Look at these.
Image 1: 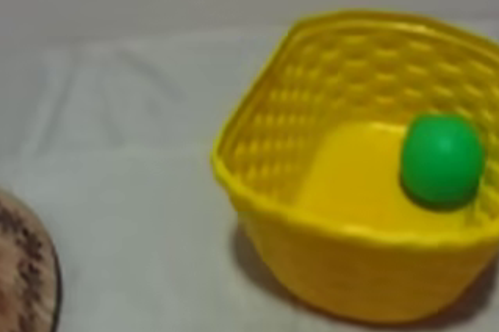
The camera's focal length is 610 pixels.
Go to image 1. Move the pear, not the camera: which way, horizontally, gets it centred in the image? left
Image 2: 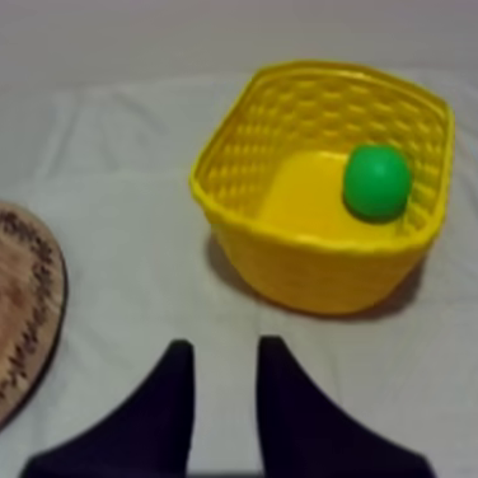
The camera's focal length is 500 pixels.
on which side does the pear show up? right
